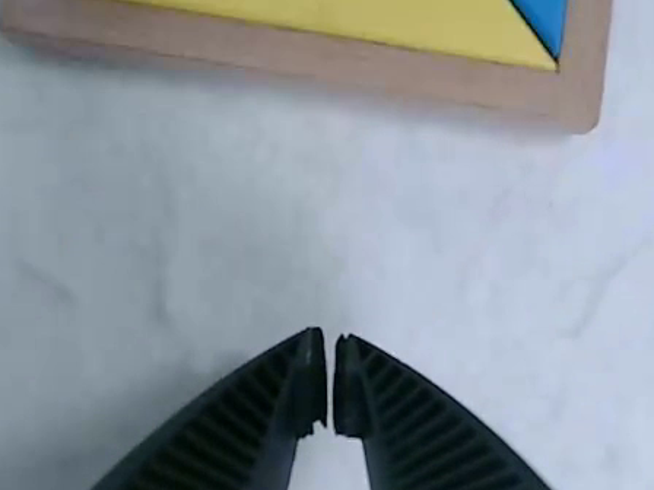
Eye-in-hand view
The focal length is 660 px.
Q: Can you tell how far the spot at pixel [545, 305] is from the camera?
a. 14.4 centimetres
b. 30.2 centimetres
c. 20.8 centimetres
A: a. 14.4 centimetres
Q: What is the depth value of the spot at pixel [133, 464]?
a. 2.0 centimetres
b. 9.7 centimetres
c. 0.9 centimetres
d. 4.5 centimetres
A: b. 9.7 centimetres
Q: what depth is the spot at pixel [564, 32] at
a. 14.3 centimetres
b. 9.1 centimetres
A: a. 14.3 centimetres
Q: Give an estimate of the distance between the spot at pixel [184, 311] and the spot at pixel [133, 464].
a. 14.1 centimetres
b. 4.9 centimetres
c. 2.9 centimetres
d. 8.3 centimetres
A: b. 4.9 centimetres
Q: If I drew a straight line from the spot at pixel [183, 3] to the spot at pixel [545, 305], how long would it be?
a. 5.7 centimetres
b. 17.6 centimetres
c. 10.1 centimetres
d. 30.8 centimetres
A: c. 10.1 centimetres
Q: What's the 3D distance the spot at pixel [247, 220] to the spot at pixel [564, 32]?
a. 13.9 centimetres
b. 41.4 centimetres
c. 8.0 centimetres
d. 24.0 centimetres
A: c. 8.0 centimetres
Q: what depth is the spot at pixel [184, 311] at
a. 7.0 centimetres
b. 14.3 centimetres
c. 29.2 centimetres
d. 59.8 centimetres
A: b. 14.3 centimetres
